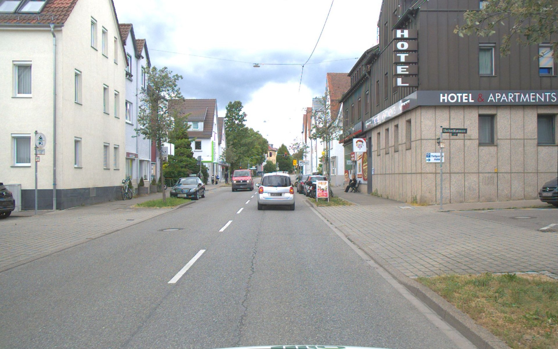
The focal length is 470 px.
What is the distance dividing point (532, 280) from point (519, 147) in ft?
52.4

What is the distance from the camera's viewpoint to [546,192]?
58.1 feet

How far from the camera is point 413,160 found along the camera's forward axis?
2177 cm

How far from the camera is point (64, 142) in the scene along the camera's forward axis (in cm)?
2044

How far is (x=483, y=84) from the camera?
2067cm

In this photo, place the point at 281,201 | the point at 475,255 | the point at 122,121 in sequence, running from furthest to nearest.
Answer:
the point at 122,121 → the point at 281,201 → the point at 475,255

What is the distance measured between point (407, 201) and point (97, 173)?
15.7 meters

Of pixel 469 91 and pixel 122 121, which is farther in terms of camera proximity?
pixel 122 121

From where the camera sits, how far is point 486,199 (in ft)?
67.8

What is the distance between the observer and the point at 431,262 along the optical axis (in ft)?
27.0

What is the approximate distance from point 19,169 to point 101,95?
6.20 m

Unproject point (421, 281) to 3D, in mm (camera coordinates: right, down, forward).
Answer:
(1984, 1501, 6733)

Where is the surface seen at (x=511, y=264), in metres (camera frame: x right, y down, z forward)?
(3.78, 1.46, 7.76)

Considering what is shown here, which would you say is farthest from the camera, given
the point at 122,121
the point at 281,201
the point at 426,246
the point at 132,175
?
the point at 132,175

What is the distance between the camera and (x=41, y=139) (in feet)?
61.8

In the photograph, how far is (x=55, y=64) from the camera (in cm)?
2032

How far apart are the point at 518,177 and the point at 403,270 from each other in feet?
50.8

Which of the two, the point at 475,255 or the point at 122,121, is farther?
the point at 122,121

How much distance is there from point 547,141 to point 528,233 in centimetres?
1205

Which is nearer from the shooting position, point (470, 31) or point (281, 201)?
point (470, 31)

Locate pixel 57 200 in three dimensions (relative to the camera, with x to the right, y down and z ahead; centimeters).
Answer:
(-971, 117, 2015)

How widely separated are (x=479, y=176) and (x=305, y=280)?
16056 mm

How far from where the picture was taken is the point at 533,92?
67.4 feet
